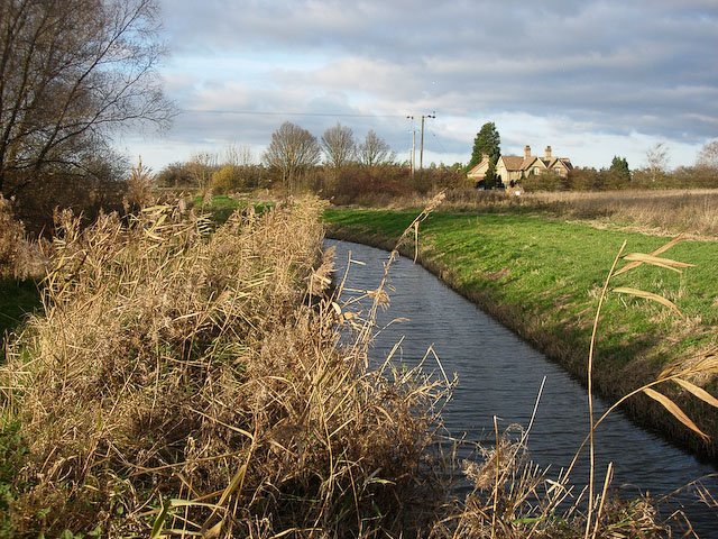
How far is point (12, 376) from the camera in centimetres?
448

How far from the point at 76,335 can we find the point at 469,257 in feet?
49.3

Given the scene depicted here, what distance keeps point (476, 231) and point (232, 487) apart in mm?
22445

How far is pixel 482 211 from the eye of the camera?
34.4 m

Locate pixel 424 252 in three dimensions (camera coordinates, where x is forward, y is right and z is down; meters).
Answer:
(21.73, 2.16, -0.57)

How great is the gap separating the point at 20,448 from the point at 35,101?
13.6 meters

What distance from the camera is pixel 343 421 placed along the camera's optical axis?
12.5 feet

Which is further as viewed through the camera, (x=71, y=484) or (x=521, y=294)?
(x=521, y=294)

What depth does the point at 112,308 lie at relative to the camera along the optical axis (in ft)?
15.8

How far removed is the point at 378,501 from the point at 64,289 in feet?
8.58

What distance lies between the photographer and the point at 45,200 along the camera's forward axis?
50.6 ft

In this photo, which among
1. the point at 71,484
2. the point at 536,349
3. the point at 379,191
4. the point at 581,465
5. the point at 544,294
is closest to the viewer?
the point at 71,484

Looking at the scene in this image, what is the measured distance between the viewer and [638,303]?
10.3 meters

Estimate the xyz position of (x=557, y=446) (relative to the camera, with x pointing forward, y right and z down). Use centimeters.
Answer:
(636, 191, 170)

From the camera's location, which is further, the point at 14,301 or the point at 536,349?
the point at 536,349

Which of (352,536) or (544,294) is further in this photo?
(544,294)

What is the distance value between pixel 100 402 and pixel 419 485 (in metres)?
1.96

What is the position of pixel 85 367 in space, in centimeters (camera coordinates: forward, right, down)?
(417, -173, 62)

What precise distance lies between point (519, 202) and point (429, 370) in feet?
93.1

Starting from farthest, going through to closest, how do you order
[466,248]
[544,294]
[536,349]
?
[466,248] → [544,294] → [536,349]

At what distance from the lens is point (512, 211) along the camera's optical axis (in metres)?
33.3

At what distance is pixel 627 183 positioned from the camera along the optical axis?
50250mm

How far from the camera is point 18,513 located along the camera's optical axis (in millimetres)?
3049
